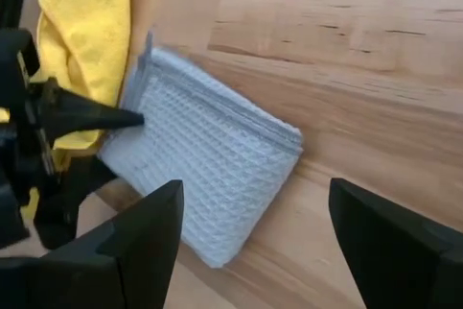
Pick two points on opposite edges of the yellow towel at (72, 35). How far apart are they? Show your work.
Real span ≈ 10.1 cm
Opposite edges: (37, 35), (128, 35)
Span in pixels = 128 − 37 = 91 px
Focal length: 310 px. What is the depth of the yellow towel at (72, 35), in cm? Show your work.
Depth = focal length × real span ÷ span in pixels = 310 × 10.1 ÷ 91 = 34.4 cm
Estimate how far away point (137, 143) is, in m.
0.29
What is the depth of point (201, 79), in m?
0.25
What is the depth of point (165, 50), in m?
0.28
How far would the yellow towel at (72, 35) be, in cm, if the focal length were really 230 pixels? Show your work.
Depth = focal length × real span ÷ span in pixels = 230 × 10.1 ÷ 91 = 25.5 cm
